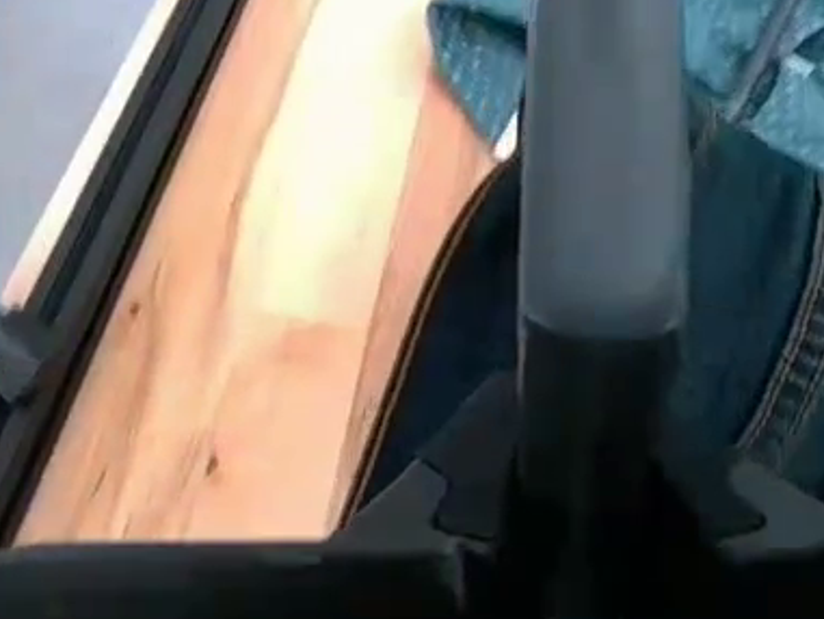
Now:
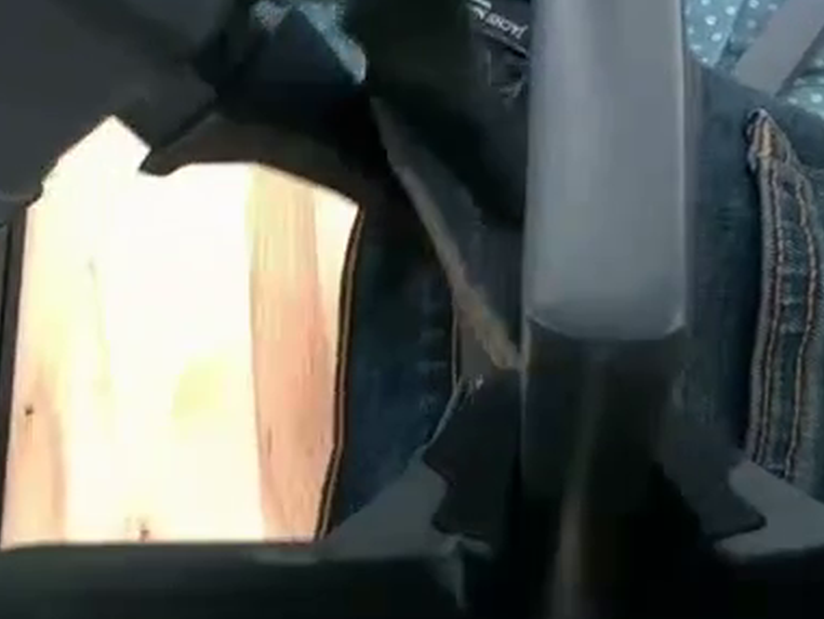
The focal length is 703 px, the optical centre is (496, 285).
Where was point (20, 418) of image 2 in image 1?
[123, 313]
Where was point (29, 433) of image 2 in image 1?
[128, 330]
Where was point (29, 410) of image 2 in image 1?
[134, 308]
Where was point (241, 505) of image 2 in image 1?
[316, 462]
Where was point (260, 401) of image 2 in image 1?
[360, 375]
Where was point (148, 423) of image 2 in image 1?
[248, 358]
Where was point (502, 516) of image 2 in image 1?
on the gripper
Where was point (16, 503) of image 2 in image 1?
[97, 387]
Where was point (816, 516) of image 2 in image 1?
on the gripper
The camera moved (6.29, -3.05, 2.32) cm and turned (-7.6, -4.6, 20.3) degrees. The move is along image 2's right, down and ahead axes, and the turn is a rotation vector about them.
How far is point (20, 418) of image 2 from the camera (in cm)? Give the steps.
Match in image 1: (123, 313)
Lens distortion: small
With the camera's turn undone = (123, 313) rotated by (7.6, 4.6, -20.3) degrees = (209, 335)
Parallax in x = 209 - 20 = 189 px
Pixels from centre = 209 - 496 = -287 px
Depth = (focal length × move right - pixels from centre × move ahead) / parallax = (703 × 6.29 - (-287) × 2.32) / 189 = (4421.87 - (-665.84)) / 189 = 5087.71 / 189 = 26.9 cm
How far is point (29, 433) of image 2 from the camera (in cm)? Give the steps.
Match in image 1: (128, 330)
Lens distortion: small
With the camera's turn undone = (128, 330) rotated by (7.6, 4.6, -20.3) degrees = (220, 348)
Parallax in x = 220 - 29 = 191 px
Pixels from centre = 220 - 496 = -276 px
Depth = (focal length × move right - pixels from centre × move ahead) / parallax = (703 × 6.29 - (-276) × 2.32) / 191 = (4421.87 - (-640.32)) / 191 = 5062.19 / 191 = 26.5 cm
